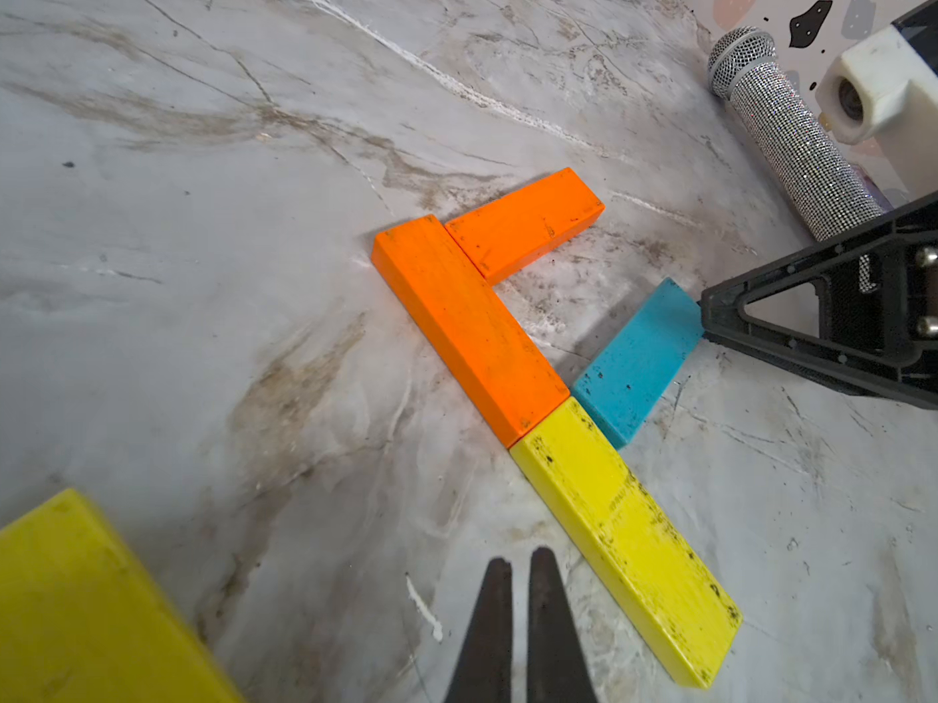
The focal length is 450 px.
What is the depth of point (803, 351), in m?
0.166
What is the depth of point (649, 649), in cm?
14.8
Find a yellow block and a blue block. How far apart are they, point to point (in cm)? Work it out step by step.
Yellow block: at (687, 618), depth ≈ 14.3 cm
Blue block: at (625, 381), depth ≈ 18.0 cm
Offset in the image plane ≈ 6.7 cm
Depth offset = 18.0 - 14.3 = 3.7 cm
Straight-line distance = √(offset in the image plane² + depth offset²) = √(6.7² + 3.7²) = 7.7 cm
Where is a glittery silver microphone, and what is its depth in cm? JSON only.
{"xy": [833, 200], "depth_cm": 30.9}
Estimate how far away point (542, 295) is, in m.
0.205
